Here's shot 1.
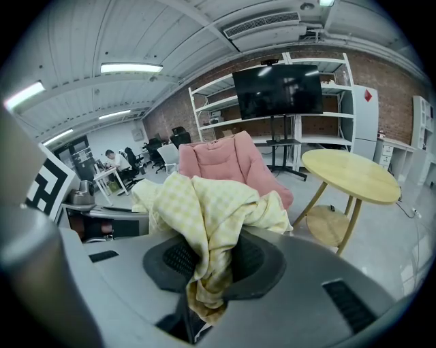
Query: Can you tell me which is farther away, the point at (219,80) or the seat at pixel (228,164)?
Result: point at (219,80)
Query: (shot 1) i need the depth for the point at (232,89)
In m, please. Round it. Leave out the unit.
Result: 2.0
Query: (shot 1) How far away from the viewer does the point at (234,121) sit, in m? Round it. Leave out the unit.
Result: 1.8
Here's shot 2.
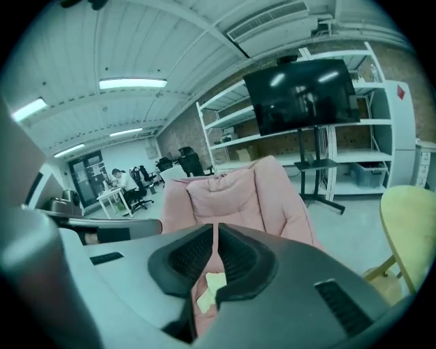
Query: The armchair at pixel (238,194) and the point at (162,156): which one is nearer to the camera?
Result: armchair at pixel (238,194)
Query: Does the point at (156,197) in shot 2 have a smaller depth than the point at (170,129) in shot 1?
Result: Yes
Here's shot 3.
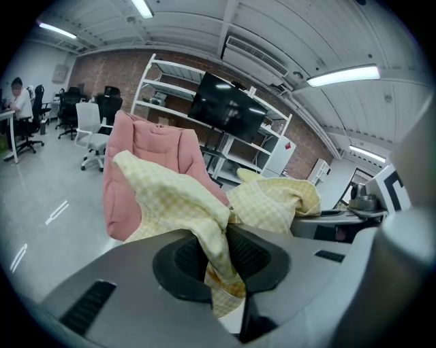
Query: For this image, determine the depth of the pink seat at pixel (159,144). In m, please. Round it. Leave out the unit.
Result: 0.7
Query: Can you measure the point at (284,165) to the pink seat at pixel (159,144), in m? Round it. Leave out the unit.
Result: 2.6
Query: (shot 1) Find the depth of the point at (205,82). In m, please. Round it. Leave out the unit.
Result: 2.2
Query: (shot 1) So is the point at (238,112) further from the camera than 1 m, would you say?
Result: Yes
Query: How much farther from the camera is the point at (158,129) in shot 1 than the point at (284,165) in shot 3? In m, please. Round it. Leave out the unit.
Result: 2.0
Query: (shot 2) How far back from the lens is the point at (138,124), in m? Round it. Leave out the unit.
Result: 3.4
